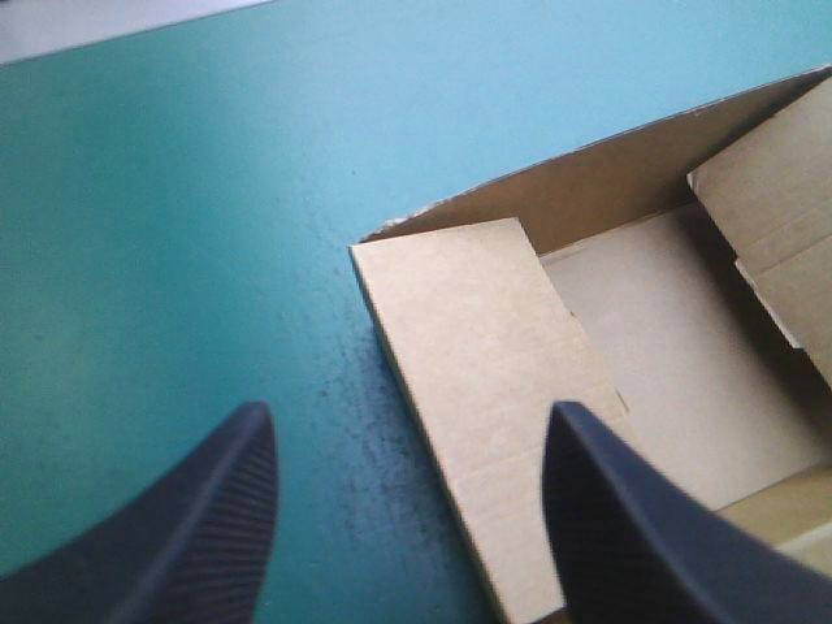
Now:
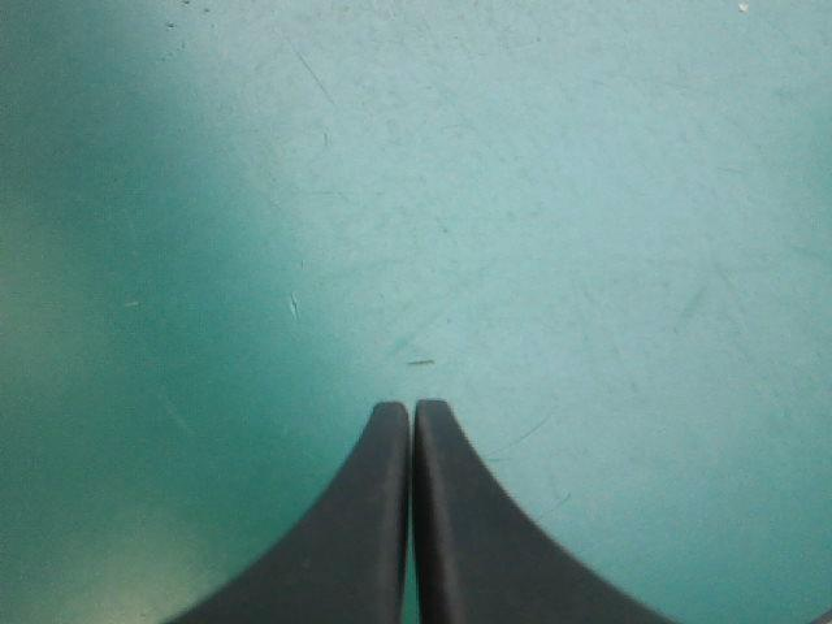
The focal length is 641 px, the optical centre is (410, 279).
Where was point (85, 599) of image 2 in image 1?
out of view
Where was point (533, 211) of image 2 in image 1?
out of view
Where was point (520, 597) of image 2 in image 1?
on the gripper
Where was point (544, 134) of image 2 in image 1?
out of view
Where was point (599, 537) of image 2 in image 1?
out of view
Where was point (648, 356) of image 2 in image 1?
out of view
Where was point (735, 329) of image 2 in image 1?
out of view
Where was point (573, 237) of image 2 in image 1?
out of view
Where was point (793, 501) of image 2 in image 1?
out of view
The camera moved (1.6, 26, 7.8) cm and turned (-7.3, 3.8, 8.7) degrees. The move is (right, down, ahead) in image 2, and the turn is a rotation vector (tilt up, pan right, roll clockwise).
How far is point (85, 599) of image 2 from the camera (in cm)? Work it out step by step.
Match in image 1: out of view, so can't triangulate
Depth by eye ≈ 20.3 cm
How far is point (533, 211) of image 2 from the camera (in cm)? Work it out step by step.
Match in image 1: out of view, so can't triangulate
Depth by eye ≈ 24.1 cm
